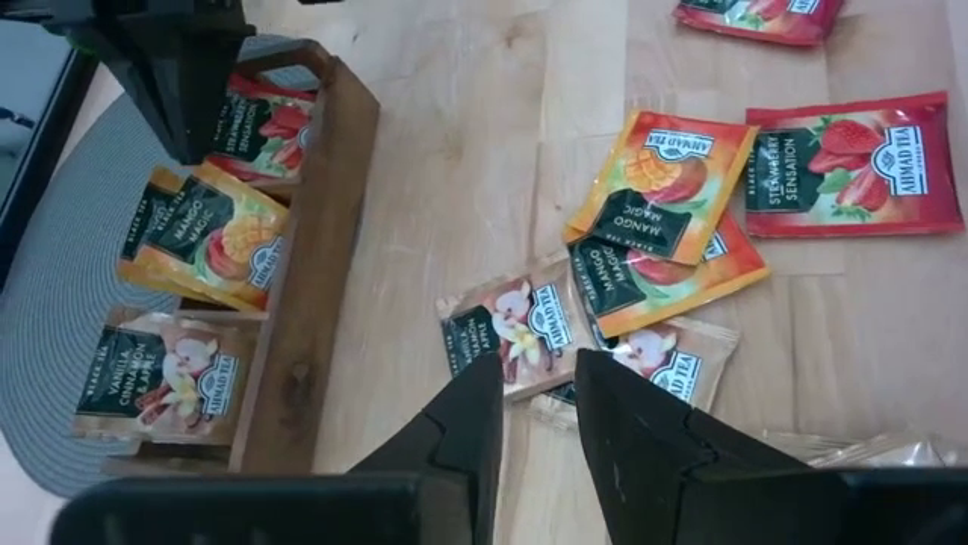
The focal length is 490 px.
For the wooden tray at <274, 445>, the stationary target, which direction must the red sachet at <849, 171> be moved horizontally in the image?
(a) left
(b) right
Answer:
(a) left
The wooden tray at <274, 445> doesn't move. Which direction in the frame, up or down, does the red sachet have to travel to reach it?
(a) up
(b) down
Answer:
(b) down
